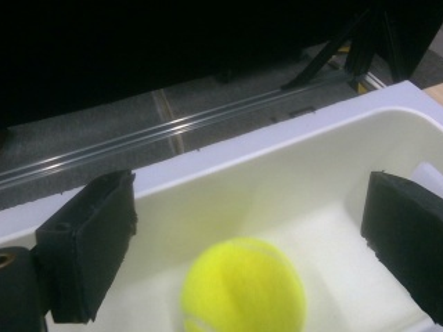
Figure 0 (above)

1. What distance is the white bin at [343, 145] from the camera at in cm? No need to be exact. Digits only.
17
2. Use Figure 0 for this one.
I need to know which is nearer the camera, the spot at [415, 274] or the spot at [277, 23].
spot at [415, 274]
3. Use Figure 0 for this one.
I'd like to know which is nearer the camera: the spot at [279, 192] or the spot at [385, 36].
spot at [279, 192]
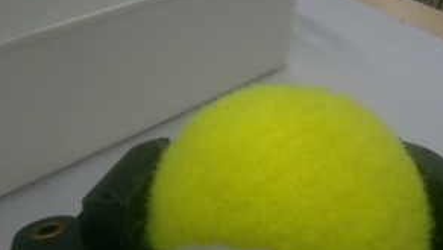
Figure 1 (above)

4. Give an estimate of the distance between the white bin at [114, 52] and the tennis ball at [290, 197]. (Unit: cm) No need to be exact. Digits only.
17
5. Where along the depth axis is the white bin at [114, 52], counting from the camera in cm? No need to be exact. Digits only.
19
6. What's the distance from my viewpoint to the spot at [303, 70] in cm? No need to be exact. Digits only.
28
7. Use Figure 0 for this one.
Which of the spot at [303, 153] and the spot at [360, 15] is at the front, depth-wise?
spot at [303, 153]
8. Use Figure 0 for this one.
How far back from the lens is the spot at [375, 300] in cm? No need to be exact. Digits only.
19
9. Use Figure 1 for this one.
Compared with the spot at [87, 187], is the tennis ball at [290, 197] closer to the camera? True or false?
true
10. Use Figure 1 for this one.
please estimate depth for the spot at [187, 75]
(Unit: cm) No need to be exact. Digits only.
23
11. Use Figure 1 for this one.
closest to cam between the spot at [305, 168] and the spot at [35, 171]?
spot at [305, 168]
